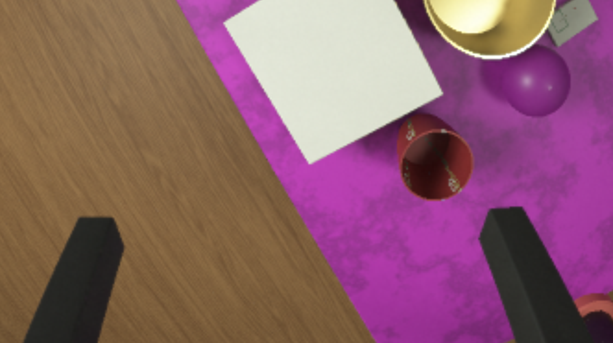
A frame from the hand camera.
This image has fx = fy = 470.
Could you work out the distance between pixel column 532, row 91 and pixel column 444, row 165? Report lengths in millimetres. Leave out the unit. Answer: 113
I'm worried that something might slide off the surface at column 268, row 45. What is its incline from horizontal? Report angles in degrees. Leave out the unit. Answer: 0
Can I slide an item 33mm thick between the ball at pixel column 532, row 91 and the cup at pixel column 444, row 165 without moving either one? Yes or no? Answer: yes
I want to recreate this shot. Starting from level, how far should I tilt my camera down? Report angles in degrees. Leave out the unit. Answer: 68
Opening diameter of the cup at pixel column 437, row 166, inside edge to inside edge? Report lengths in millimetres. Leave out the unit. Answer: 60
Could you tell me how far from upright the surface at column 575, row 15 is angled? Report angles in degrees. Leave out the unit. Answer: 90
